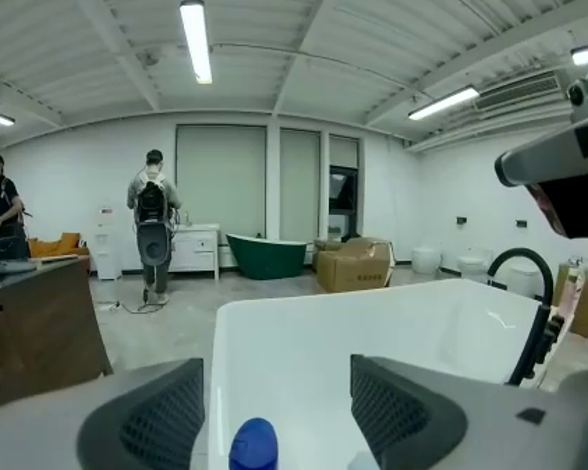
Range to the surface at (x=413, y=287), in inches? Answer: 39.7
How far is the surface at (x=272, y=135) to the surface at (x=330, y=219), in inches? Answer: 73.3
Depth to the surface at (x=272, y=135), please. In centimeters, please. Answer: 349.7
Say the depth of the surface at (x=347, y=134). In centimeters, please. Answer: 385.5
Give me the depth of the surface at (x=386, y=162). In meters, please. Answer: 4.055
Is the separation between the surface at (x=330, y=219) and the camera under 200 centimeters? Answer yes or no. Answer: No
